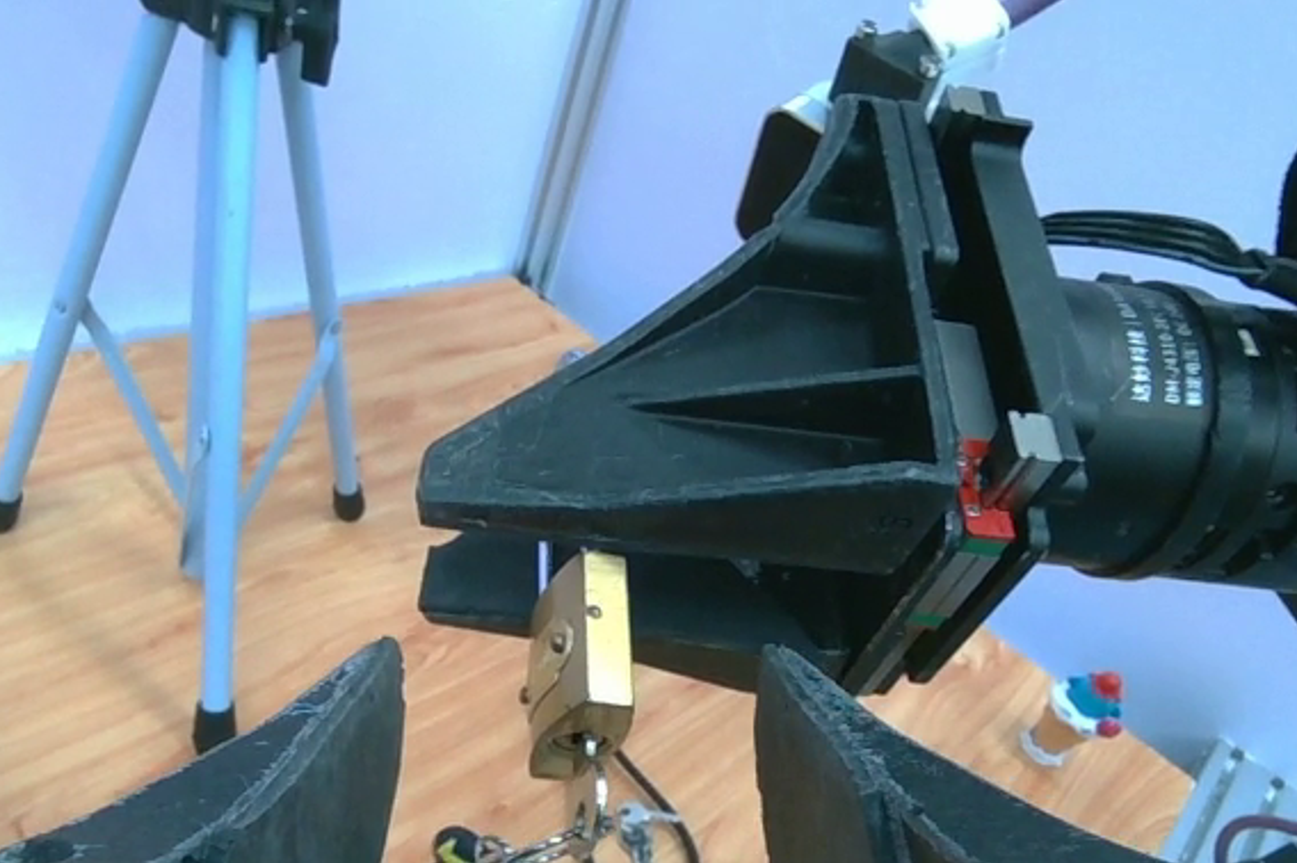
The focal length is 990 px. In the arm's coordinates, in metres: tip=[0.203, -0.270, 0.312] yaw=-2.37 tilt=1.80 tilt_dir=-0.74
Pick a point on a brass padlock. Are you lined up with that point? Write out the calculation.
Brass padlock: at (581, 665)
Where the gripper would land if lowered vertically: (579, 668)
Gap right in the picture ≈ -0.001 m
Gap up in the picture ≈ -0.004 m
Picture right, in the arm's axes = (cos(yaw), sin(yaw)) = (cos(-2.37), sin(-2.37)) = (-0.717, -0.697)
Picture up, in the arm's axes = (-sin(yaw), cos(yaw)) = (0.697, -0.717)
Move = gap right · picture right + gap up · picture up = -0.001 · (-0.717, -0.697) + (-0.004) · (0.697, -0.717) = (-0.002, 0.004) m
Target = tip + move = (0.203, -0.270) + (-0.002, 0.004) = (0.201, -0.266) m
Distance to move = √((-0.002)² + 0.004²) = 0.004 m
Lined up (within 0.02 m)? 0.004 < 0.02, so yes
